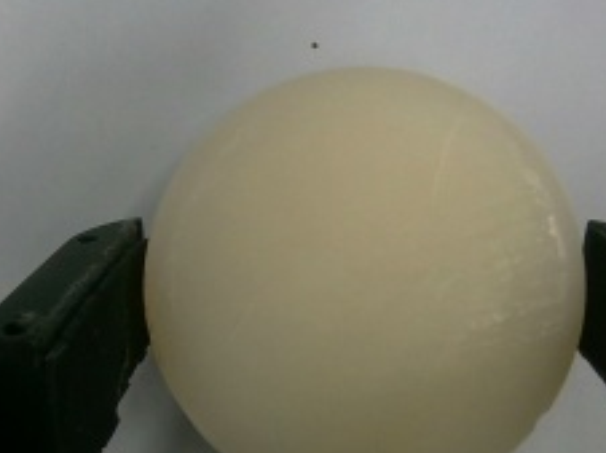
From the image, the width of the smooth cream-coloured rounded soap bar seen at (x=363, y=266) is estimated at 5.9 centimetres.
